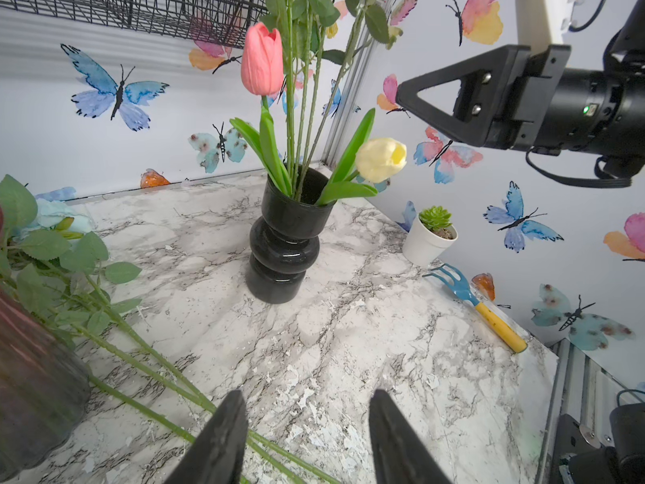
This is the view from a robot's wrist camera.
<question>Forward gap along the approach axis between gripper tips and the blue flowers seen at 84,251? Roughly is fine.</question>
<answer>about 26 centimetres</answer>
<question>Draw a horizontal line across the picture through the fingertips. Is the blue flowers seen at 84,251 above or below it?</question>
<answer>above</answer>
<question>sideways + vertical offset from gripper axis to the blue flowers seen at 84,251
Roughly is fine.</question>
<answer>29 centimetres to the left / 8 centimetres down</answer>
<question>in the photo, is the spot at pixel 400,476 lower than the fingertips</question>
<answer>yes</answer>
